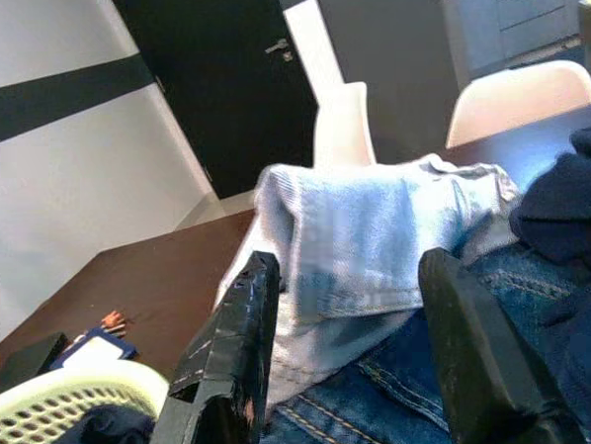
- What's the depth of point (397, 226) in this frame?
- 0.181 m
- At what distance from the camera does point (339, 238) appear?
- 0.154 m
- Which is further off, point (478, 122) or point (247, 338)?
- Point (478, 122)
- Guess how far point (443, 375) is from the lens.
- 0.083 m
- Depth of point (481, 304) from the viewer?
- 0.076 m
- What depth does the camera see point (128, 310) at?
- 0.558 m
- Q: distance between point (339, 238) and point (128, 310)?
- 0.487 m
